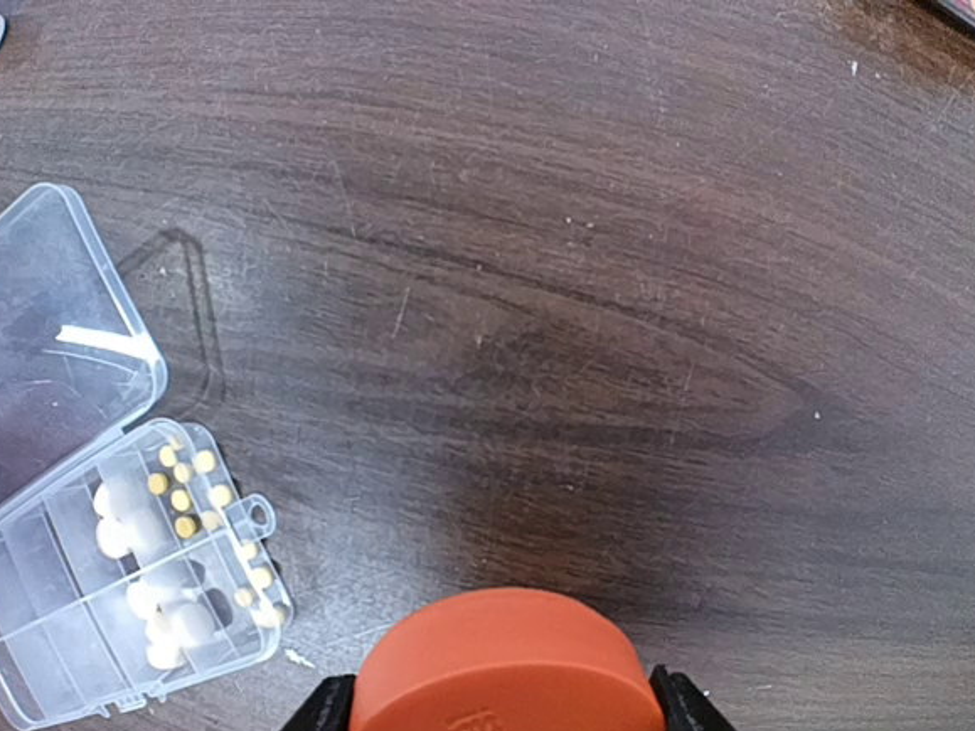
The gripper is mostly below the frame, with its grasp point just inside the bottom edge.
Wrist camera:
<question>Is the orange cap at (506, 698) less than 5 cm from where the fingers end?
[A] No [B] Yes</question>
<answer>B</answer>
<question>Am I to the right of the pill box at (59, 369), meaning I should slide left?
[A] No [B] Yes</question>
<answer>B</answer>
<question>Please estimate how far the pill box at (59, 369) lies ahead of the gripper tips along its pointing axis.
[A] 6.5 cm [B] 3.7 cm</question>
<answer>A</answer>
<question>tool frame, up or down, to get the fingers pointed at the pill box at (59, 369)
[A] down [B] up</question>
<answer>B</answer>
